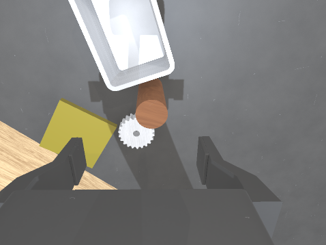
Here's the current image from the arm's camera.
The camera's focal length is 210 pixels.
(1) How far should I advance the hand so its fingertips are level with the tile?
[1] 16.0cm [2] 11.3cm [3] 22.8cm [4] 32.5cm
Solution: 1
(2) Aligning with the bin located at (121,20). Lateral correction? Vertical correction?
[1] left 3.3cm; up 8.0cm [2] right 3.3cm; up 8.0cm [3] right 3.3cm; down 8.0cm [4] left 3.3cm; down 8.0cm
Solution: 1
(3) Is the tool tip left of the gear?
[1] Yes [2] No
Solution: 2
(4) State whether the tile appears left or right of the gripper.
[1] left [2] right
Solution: 1
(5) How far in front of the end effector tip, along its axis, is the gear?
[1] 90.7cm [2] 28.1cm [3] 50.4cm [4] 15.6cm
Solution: 4
